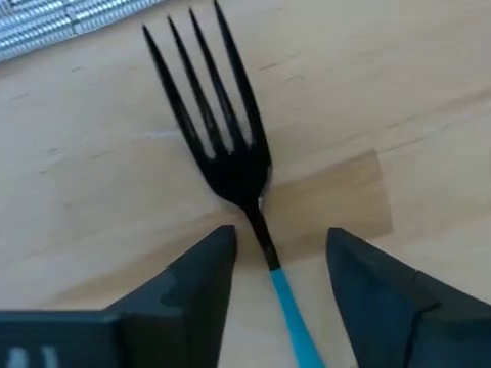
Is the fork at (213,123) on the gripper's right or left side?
Hmm, left.
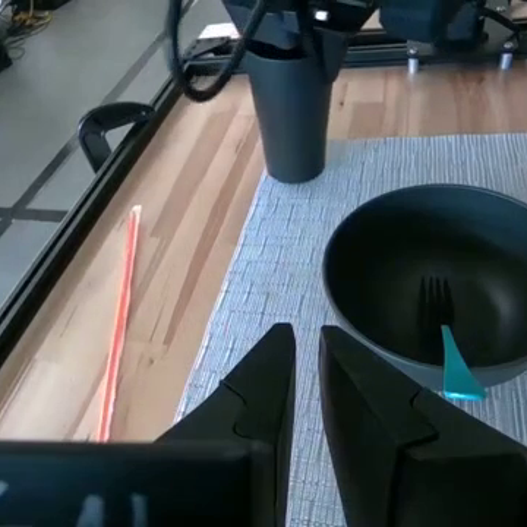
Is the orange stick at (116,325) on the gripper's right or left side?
Hmm, left.
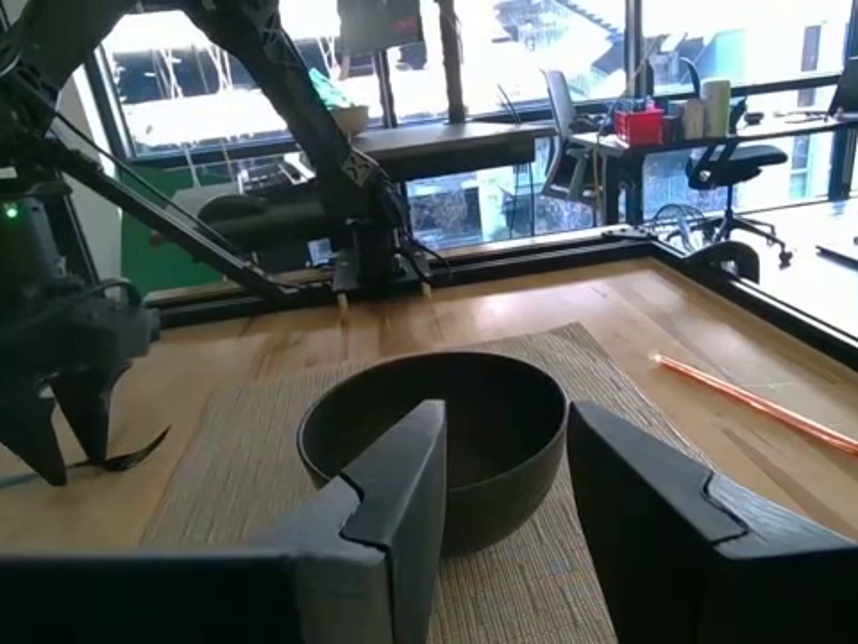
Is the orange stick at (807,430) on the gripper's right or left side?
Hmm, right.
